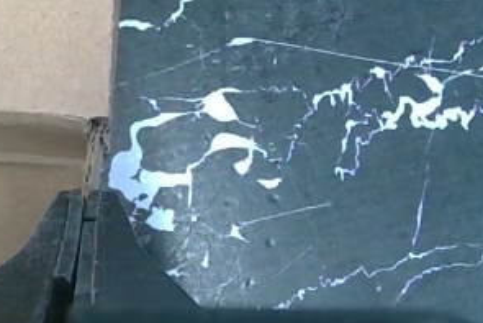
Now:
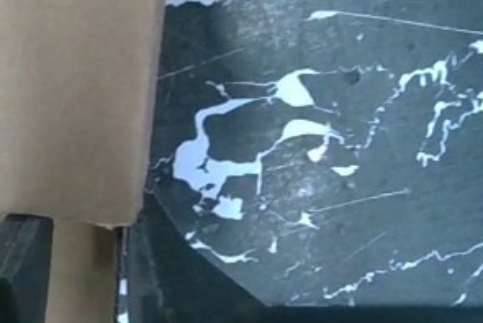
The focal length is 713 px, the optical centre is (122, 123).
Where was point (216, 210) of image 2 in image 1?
[149, 221]
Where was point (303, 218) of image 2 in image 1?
[233, 231]
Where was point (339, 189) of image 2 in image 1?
[266, 201]
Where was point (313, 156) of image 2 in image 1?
[240, 169]
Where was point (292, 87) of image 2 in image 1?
[217, 104]
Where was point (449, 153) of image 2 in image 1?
[363, 168]
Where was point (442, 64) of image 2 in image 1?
[348, 87]
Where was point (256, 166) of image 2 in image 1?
[186, 177]
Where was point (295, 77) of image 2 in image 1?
[220, 95]
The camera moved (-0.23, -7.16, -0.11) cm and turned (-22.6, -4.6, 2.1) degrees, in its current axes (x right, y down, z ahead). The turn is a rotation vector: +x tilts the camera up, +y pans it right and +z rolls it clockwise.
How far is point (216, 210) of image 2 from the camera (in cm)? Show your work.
Match in image 1: (149, 221)
Lens distortion: small
Without the rotation = (149, 221) rotated by (22.6, 4.6, -2.1) degrees = (207, -68)
Shift in y = -68 − 210 = -278 px
Pixels from centre = -68 − 123 = -191 px
Depth = (focal length × move down − pixels from centre × move ahead) / shift = (713 × (-7.16) − (-191) × (-0.11)) / (-278) = (-5105.08 − 21.01) / (-278) = -5126.09 / (-278) = 18.4 cm
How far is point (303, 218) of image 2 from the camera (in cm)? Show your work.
Match in image 1: (233, 231)
Lens distortion: small
Without the rotation = (233, 231) rotated by (22.6, 4.6, -2.1) degrees = (295, -61)
Shift in y = -61 − 218 = -279 px
Pixels from centre = -61 − 123 = -184 px
Depth = (focal length × move down − pixels from centre × move ahead) / shift = (713 × (-7.16) − (-184) × (-0.11)) / (-279) = (-5105.08 − 20.24) / (-279) = -5125.32 / (-279) = 18.4 cm
